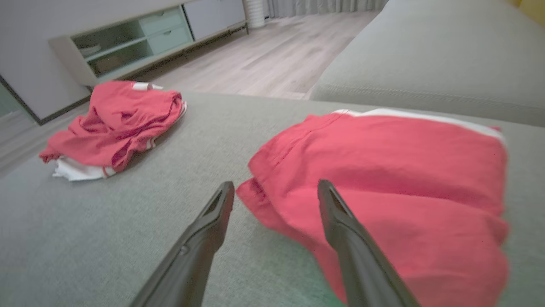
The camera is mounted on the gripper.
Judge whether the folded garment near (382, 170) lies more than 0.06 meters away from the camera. yes
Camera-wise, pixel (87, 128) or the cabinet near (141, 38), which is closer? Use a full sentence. Between the cabinet near (141, 38) and pixel (87, 128), the nearer to the camera turns out to be pixel (87, 128).
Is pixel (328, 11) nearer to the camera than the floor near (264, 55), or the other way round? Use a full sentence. The floor near (264, 55) and pixel (328, 11) differ in depth, and the closer of them is the floor near (264, 55).
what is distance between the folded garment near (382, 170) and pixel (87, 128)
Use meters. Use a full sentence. The Euclidean distance from the folded garment near (382, 170) to pixel (87, 128) measures 0.384 meters.
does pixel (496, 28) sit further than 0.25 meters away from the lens yes
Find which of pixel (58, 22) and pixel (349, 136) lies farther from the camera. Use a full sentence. For pixel (58, 22) versus pixel (349, 136), the deeper object is pixel (58, 22).
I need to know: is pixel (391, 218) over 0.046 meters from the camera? yes
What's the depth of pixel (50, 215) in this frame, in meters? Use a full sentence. The depth of pixel (50, 215) is 0.245 meters.
